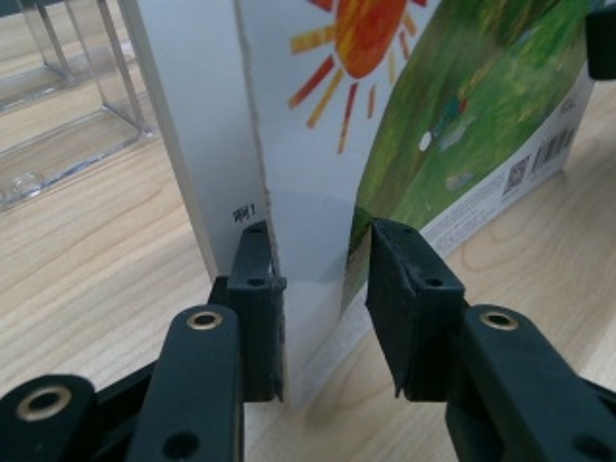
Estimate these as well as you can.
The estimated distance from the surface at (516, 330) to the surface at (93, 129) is 242mm.
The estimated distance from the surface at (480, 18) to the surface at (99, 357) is 149mm.
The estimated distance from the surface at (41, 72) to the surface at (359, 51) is 294mm.
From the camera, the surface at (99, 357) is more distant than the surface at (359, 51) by 57mm.
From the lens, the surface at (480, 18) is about 100mm away.
